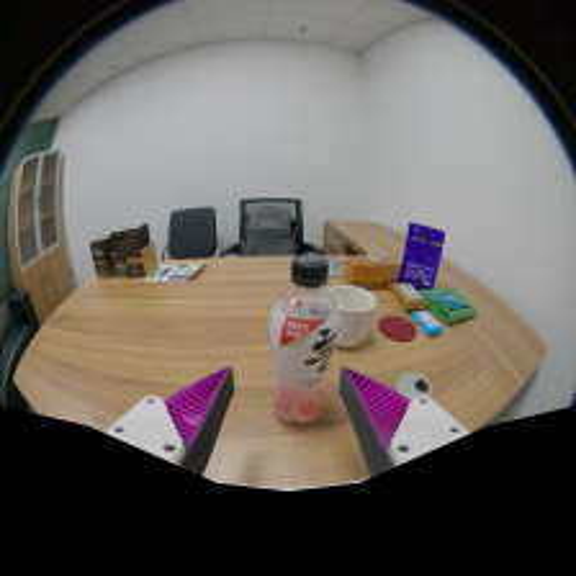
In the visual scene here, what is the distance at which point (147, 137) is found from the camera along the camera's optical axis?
4.244 feet

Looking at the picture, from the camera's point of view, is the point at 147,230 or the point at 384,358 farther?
the point at 147,230

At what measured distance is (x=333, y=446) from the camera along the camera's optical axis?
220 millimetres

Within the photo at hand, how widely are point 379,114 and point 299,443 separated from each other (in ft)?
6.480

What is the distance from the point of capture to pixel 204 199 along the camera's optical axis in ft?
5.386

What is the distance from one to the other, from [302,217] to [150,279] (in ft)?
3.476

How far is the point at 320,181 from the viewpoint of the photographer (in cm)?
169.2

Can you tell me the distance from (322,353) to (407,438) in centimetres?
13.1

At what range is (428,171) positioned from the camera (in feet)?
3.137

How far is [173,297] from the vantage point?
0.534m

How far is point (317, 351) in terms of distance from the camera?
18.6cm

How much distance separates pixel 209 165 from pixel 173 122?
0.578 meters

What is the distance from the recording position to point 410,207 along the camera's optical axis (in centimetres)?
119.2

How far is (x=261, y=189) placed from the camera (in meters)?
1.670

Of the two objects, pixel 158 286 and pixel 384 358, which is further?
pixel 158 286

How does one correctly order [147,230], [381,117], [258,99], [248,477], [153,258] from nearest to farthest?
1. [248,477]
2. [147,230]
3. [153,258]
4. [381,117]
5. [258,99]

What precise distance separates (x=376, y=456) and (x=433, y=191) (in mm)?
1312

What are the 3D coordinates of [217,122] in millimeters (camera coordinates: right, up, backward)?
(-569, 1320, -1364)

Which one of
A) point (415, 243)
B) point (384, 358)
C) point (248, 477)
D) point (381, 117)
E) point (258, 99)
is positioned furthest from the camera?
point (258, 99)

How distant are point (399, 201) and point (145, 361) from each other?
1549mm

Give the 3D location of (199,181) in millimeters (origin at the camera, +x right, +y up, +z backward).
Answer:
(-719, 855, -1571)

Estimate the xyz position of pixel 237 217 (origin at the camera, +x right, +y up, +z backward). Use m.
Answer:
(-0.413, 0.571, -1.747)

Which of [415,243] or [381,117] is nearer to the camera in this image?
[415,243]
